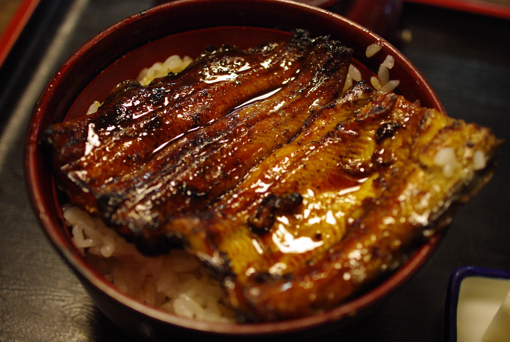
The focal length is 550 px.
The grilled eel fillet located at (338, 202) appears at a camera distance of 20 cm.
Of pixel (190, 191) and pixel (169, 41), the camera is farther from pixel (169, 41).
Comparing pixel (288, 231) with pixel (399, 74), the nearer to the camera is pixel (288, 231).
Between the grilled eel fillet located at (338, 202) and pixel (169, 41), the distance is 12 cm.
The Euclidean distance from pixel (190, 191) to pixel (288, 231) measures 4 cm.
